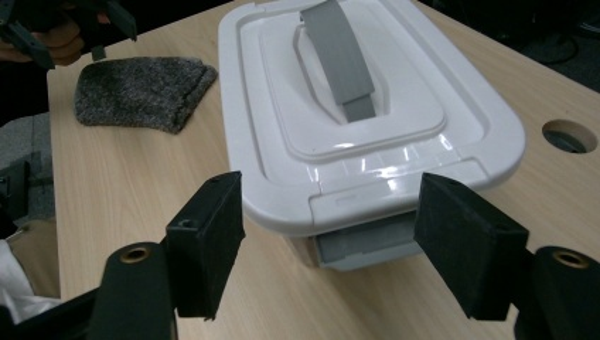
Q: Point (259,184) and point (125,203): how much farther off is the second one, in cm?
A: 16.8
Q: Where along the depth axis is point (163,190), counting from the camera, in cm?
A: 33.9
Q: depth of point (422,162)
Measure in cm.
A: 17.3
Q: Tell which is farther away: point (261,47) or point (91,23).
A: point (91,23)
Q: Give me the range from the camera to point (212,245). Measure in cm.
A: 7.3
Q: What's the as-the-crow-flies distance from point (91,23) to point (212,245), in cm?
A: 40.6
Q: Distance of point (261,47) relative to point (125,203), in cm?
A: 22.4
